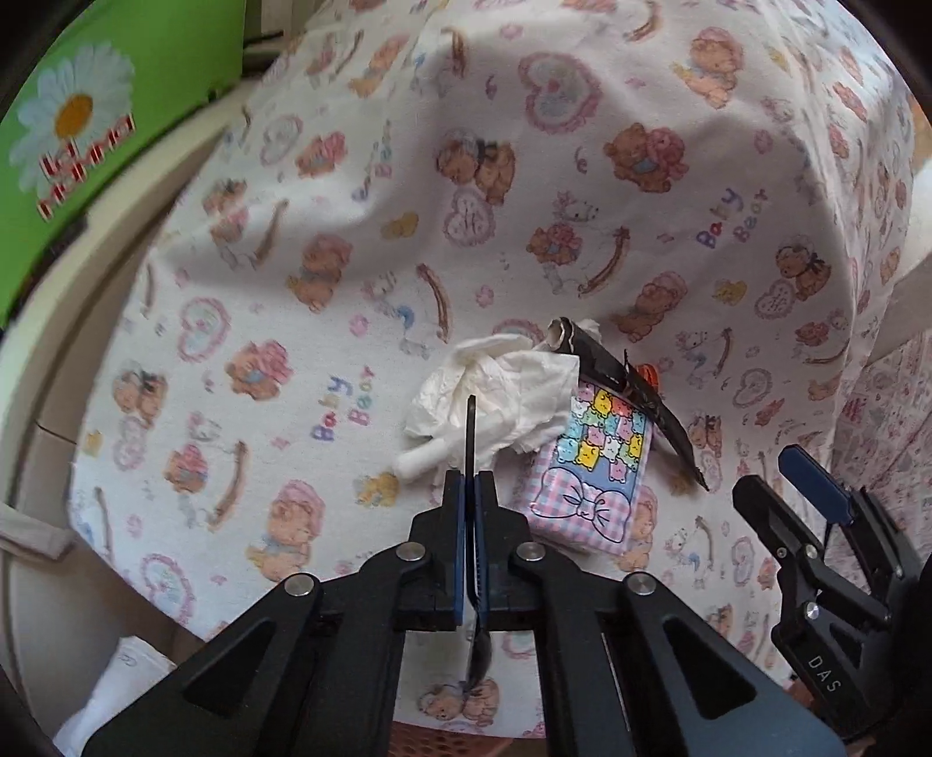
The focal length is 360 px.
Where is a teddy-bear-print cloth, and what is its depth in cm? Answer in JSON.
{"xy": [691, 177], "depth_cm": 10.2}
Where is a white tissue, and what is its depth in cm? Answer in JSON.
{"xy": [522, 385], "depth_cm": 14.4}
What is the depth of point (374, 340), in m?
0.17
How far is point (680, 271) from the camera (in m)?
0.14
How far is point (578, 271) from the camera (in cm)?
15.5
